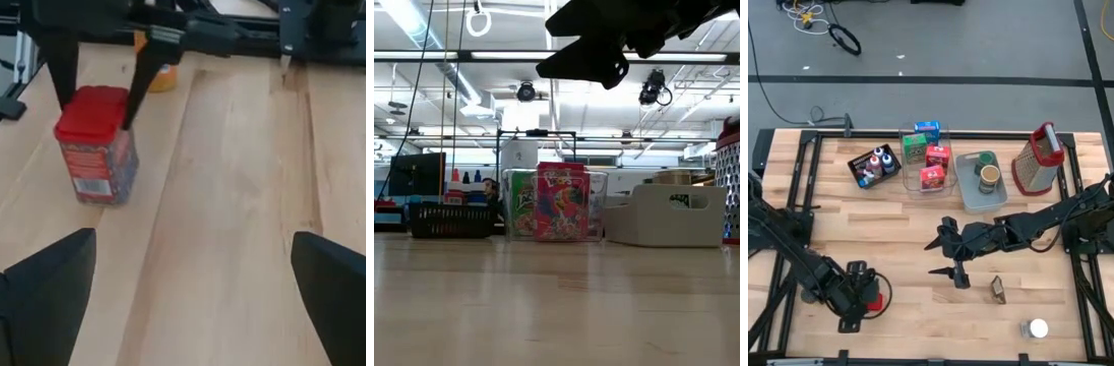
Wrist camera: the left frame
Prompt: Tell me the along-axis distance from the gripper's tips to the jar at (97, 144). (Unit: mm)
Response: 162 mm

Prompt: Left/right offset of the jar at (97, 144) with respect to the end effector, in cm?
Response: Left by 6.2 cm

